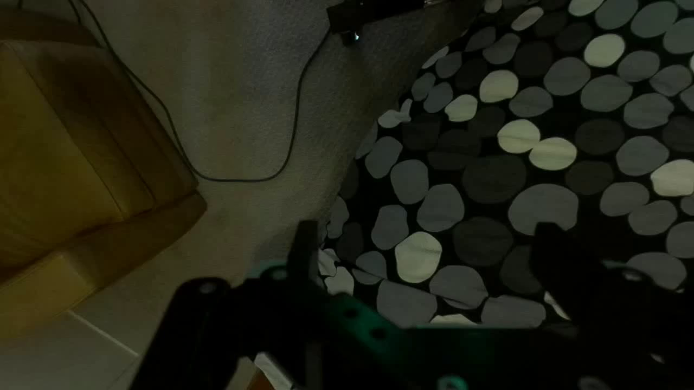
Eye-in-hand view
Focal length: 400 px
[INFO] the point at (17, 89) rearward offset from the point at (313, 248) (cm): 95.5
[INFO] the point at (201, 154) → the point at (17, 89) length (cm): 54.3
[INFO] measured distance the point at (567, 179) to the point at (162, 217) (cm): 119.5
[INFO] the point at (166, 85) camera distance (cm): 141.8
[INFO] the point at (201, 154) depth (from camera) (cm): 147.3
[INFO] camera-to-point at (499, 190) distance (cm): 57.2
